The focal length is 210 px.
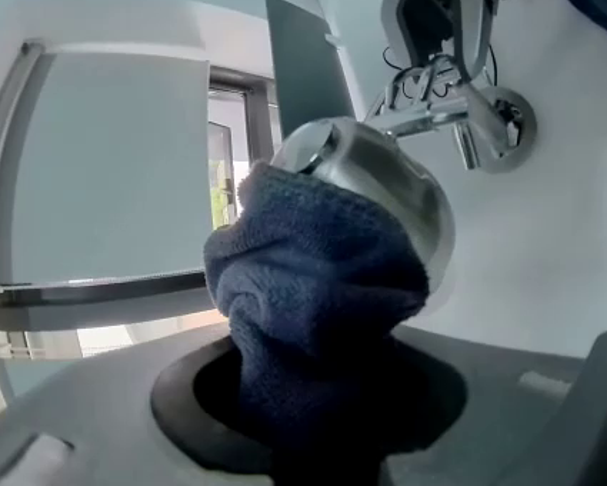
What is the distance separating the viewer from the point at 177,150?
1.723 ft

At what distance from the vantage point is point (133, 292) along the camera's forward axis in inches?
18.78

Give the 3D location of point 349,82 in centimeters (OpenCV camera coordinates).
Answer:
(13.3, -47.0, 51.9)

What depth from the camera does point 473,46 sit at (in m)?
0.091

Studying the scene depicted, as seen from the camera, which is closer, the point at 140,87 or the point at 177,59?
the point at 140,87

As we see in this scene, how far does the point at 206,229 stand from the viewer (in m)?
0.564

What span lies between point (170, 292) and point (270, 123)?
2.280 ft

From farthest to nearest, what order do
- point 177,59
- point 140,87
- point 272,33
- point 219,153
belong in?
point 219,153, point 177,59, point 140,87, point 272,33

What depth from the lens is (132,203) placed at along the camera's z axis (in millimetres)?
462

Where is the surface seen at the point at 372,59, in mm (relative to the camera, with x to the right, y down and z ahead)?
(186, -496, 442)

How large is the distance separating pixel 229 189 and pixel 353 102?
68.5cm

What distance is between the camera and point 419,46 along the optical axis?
128mm

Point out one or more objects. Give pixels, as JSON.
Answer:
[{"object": "cloth", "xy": [314, 276]}]

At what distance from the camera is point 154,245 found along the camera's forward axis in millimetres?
493

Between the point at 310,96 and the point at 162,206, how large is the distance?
46.8cm

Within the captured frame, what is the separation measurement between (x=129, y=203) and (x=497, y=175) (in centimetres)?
80.3

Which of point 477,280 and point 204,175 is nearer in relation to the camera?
point 477,280

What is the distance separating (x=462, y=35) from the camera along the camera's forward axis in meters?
0.091
